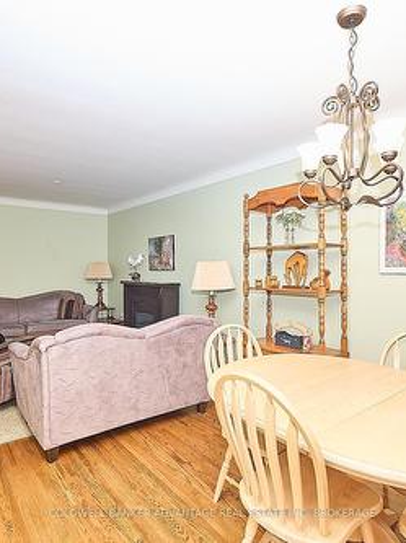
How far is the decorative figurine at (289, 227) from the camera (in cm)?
330.5
